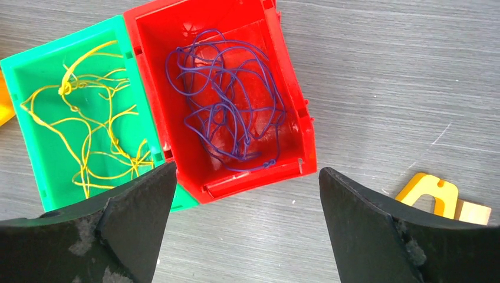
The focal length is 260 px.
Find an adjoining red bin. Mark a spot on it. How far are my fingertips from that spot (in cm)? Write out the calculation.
Where the fingertips would meet: at (246, 171), depth ≈ 14.9 cm
Adjoining red bin: at (165, 23), depth ≈ 22.3 cm
Forward = object depth − fingertip depth = 22.3 − 14.9 = 7.4 cm
Right of the fingertips ≈ -7.2 cm
Down from the fingertips ≈ -12.2 cm
Total distance = √(forward² + right² + down²) = √(7.4² + (-7.2)² + (-12.2)²) = 16.0 cm
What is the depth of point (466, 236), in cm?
4.8
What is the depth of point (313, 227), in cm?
27.5
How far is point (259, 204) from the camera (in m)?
0.281
